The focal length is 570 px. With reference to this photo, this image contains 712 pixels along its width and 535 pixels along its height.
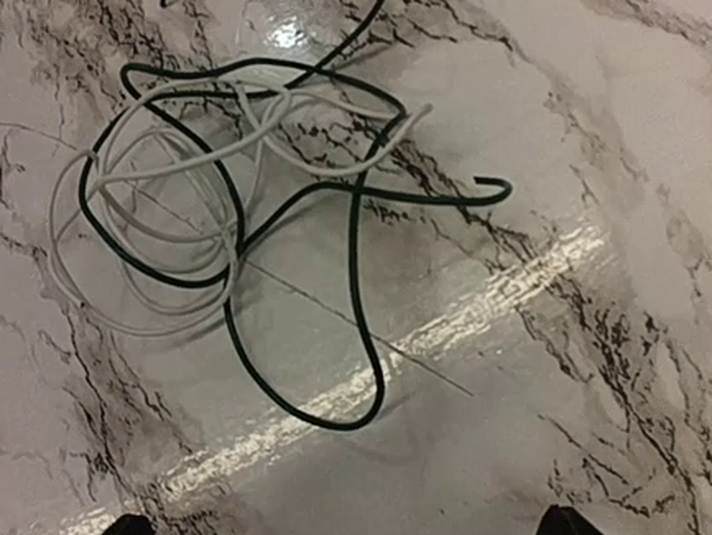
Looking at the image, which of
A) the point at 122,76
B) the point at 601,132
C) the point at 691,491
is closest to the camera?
the point at 691,491

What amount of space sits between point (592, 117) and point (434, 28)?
0.054 metres

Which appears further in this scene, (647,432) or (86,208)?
(86,208)

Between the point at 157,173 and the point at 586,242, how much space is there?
125 mm

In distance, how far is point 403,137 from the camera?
155mm

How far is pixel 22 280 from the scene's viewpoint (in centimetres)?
16.2

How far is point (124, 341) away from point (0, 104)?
109mm

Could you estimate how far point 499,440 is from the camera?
0.136 metres

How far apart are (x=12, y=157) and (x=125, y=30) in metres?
0.060

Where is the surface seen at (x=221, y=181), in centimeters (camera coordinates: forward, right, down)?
(15.9, -3.9, -2.5)

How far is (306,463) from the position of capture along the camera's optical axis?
0.140 metres

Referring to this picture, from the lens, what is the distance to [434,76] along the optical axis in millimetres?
158

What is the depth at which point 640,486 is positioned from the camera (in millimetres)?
128

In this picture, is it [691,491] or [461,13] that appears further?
[461,13]

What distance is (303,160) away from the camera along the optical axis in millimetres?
158

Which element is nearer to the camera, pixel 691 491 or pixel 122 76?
pixel 691 491

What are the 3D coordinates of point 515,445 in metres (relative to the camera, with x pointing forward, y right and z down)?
(0.135, 0.040, 0.045)

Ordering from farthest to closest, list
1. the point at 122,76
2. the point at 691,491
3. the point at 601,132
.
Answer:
the point at 122,76
the point at 601,132
the point at 691,491

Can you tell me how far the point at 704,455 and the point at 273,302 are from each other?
125mm

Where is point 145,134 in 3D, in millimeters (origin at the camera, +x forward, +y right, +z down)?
(166, -66, -42)

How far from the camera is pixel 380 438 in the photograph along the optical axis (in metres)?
0.140

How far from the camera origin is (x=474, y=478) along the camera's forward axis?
13.5 cm

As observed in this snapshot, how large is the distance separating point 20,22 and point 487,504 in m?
0.238
